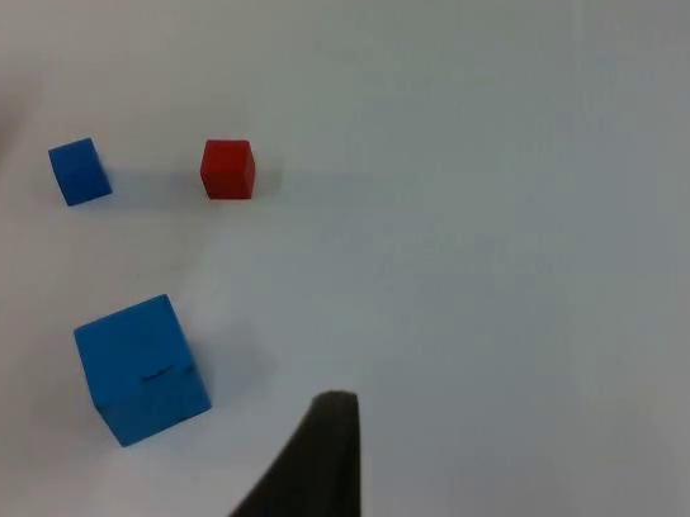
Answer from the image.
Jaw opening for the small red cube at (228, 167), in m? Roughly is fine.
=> 0.04 m
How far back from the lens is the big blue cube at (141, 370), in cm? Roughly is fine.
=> 38 cm
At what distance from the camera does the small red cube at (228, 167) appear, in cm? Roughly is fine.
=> 50 cm
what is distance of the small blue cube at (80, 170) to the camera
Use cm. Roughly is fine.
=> 51 cm
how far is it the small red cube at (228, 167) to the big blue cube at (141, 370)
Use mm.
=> 163 mm
